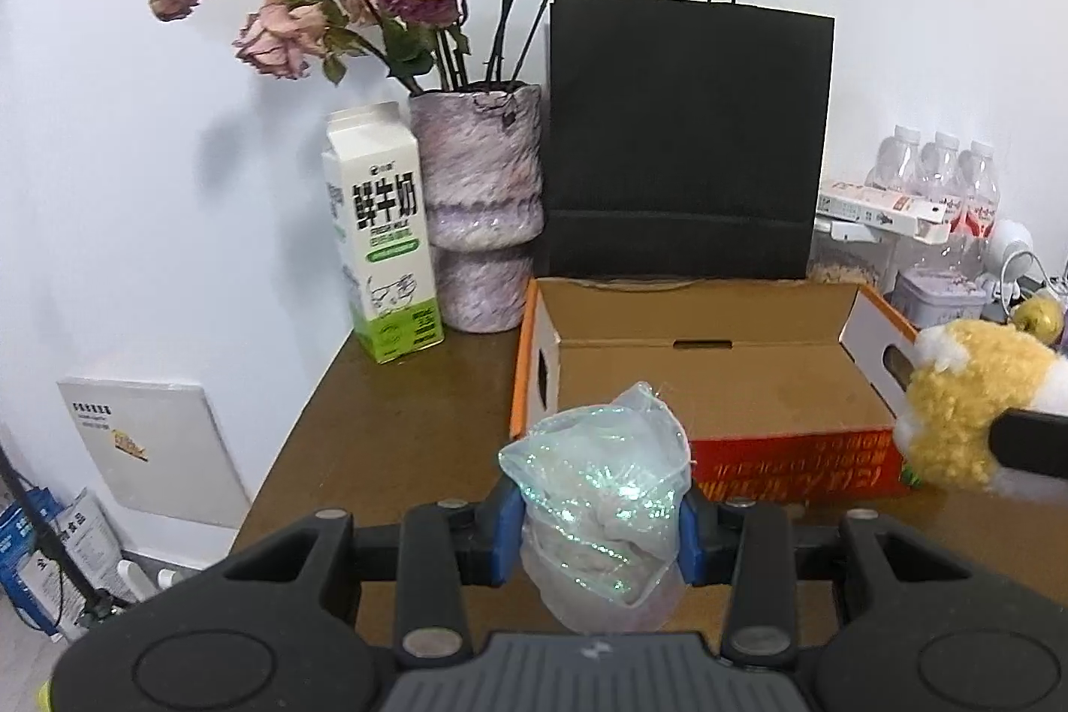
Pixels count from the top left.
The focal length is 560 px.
At a constant speed, which of the yellow-and-white plush toy or the stone-look vase would the camera reach later if heading straight for it?
A) the stone-look vase B) the yellow-and-white plush toy
-> A
After rotating this photo by 180 degrees, is the stone-look vase to the left or right of the yellow-and-white plush toy?
A) right B) left
-> A
If the image is covered over from the bottom upward, is the yellow-and-white plush toy hidden before the stone-look vase?
A) yes B) no
-> A
